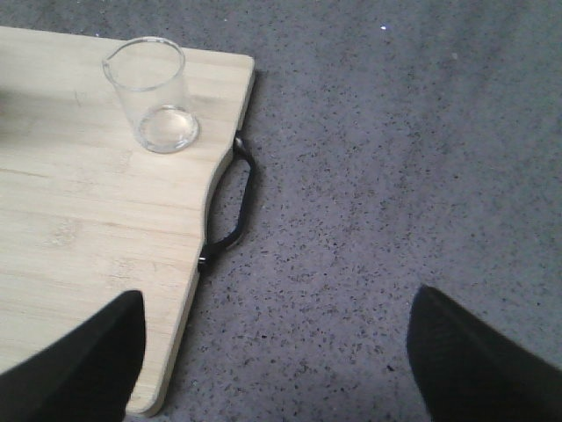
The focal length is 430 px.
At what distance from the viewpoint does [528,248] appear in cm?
28.7

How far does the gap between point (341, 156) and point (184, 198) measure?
0.122 meters

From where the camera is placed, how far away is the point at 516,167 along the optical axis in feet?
1.072

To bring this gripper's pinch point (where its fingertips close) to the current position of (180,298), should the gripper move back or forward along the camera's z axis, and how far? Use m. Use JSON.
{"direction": "forward", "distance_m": 0.122}

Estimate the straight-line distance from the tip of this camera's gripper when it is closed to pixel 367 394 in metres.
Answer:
0.143

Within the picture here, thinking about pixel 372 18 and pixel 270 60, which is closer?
pixel 270 60

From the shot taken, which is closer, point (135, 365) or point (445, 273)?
point (135, 365)

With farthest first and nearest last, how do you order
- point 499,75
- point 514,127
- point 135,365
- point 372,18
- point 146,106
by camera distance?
1. point 372,18
2. point 499,75
3. point 514,127
4. point 146,106
5. point 135,365

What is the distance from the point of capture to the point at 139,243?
0.852 feet

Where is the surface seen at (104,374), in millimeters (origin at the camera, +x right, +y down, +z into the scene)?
(-33, 32, 79)

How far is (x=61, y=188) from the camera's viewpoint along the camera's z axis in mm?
281

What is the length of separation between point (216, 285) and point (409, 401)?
0.126m

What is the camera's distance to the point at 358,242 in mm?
285

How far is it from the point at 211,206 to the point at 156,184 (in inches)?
1.53

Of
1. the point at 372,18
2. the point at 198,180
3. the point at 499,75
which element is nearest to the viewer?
the point at 198,180

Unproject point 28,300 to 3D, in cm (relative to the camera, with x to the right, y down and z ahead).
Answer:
(-14.0, 5.4, 23.8)

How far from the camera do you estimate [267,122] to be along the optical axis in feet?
1.133

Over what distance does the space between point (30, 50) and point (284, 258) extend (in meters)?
0.278

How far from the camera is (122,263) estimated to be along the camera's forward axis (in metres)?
0.252

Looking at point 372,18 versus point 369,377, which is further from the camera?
point 372,18

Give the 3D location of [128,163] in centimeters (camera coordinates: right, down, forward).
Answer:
(-10.7, -2.6, 29.5)

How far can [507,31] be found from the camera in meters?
0.426

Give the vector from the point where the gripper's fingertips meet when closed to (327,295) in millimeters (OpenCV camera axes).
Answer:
(26, 26, 146)

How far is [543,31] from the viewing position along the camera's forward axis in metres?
0.429

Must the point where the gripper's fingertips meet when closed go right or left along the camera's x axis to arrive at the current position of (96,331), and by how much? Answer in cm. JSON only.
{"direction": "left", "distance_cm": 3.9}

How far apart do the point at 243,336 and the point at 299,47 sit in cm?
27.3

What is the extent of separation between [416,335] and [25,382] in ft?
0.260
